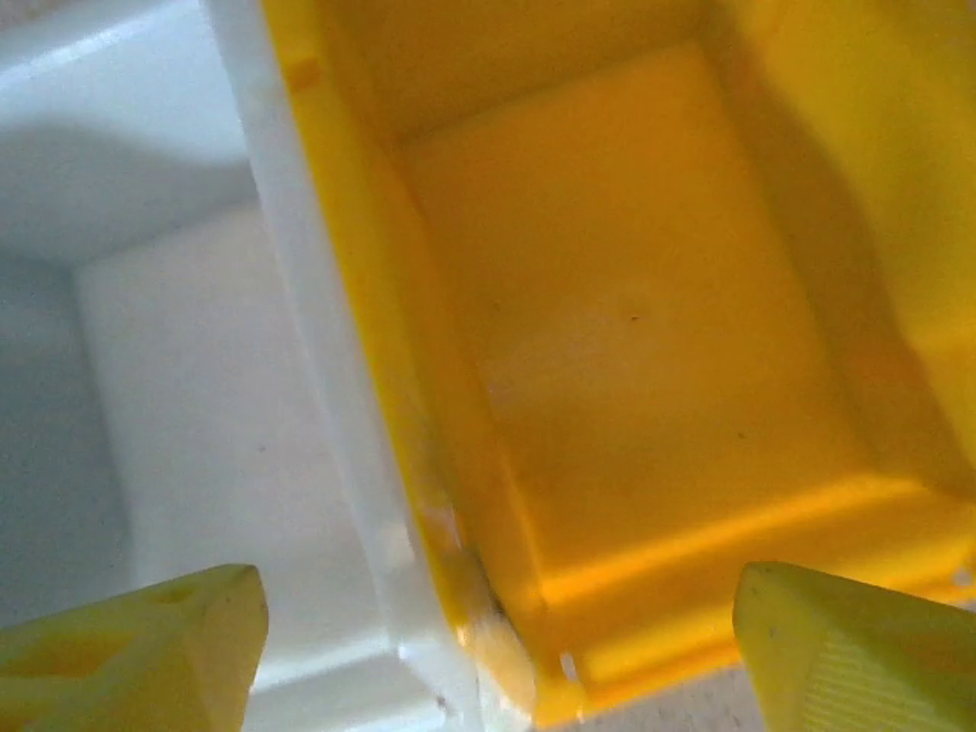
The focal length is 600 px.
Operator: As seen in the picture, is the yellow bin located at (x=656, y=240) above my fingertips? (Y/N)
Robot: Y
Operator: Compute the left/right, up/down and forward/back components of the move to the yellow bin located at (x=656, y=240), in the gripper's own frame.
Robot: 49 millimetres right / 28 millimetres up / 113 millimetres forward
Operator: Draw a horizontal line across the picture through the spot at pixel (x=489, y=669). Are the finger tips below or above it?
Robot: above
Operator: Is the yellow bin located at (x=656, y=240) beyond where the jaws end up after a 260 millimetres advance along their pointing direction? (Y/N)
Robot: N
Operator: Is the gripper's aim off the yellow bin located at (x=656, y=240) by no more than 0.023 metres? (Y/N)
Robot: N
